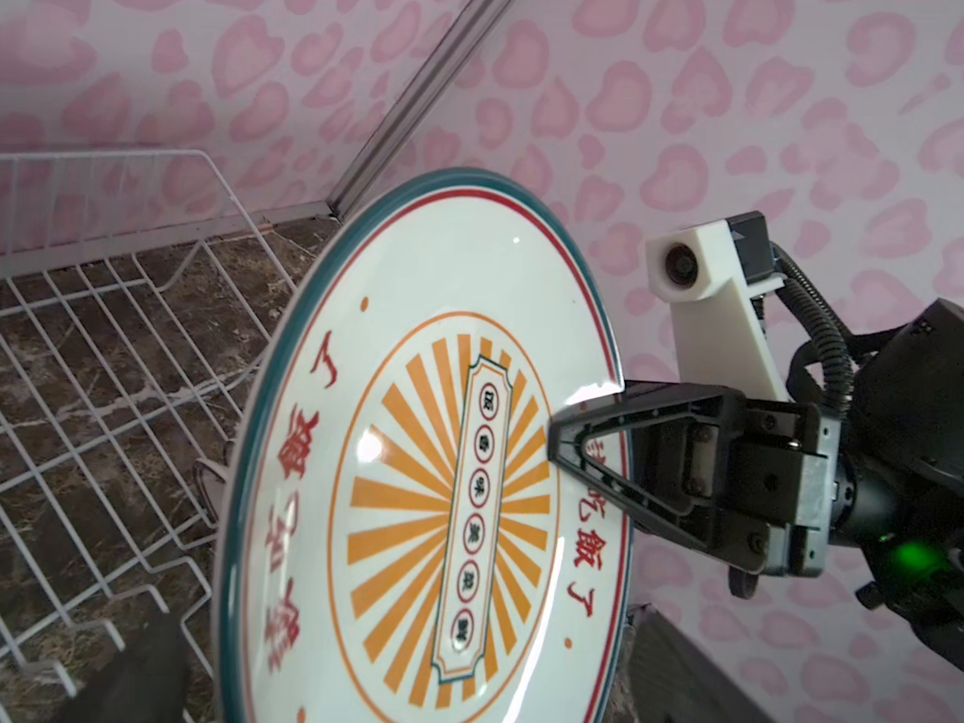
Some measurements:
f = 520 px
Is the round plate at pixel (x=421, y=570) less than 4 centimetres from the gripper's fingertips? nope
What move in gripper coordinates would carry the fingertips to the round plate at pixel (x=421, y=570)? 0.4 centimetres to the right / 4.4 centimetres down / 5.3 centimetres forward
